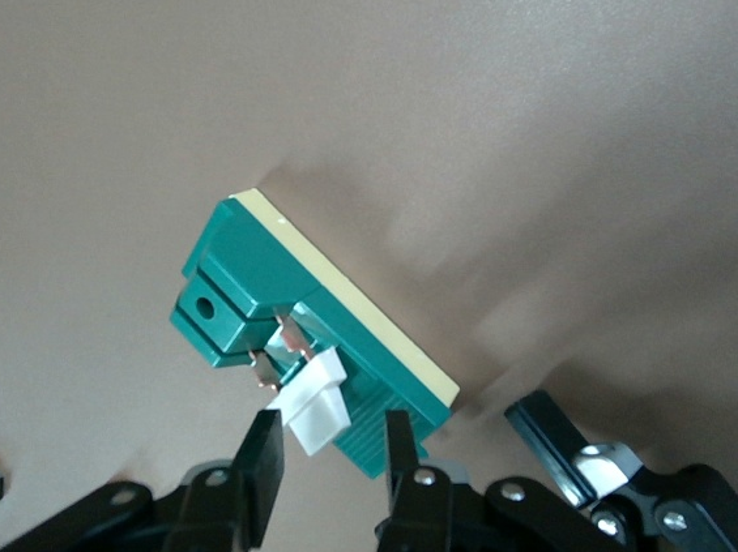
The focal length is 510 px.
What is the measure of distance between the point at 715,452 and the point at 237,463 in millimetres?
152

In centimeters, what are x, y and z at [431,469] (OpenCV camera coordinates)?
(1.5, 4.7, 12.3)

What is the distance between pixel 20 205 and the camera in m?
0.29

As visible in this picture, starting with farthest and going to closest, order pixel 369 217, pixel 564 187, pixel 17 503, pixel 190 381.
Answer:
pixel 17 503 → pixel 190 381 → pixel 369 217 → pixel 564 187

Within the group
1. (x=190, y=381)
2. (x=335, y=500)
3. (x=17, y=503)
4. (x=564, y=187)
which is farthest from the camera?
(x=17, y=503)

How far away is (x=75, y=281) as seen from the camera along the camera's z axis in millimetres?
293

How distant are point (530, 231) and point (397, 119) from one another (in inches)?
2.38

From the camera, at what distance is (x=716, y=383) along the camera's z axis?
0.522 feet

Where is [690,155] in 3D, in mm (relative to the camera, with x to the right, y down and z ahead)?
(92, -34, 142)

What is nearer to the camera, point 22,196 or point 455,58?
point 455,58

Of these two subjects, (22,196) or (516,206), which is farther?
(22,196)

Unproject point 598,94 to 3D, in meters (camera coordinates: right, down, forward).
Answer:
(0.068, -0.054, 0.147)

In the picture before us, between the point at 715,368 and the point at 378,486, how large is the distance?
148 mm

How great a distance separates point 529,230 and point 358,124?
0.07 meters

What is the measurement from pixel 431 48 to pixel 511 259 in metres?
0.07

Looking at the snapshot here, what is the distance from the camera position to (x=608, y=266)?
16.2 cm

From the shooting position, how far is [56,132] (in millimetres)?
259

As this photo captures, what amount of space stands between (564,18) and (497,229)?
0.220 ft

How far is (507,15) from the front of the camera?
151mm

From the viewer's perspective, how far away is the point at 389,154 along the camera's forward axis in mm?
182

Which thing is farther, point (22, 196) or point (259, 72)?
point (22, 196)

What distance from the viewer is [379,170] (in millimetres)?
186

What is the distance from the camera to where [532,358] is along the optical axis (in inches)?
7.21
